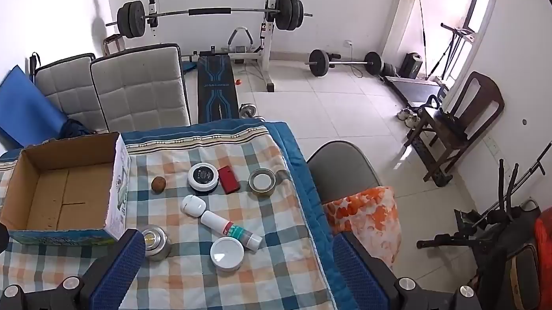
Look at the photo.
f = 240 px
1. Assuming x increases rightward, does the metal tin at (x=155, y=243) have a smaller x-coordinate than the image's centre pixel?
Yes
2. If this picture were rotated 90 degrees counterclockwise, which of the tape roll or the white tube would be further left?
The tape roll
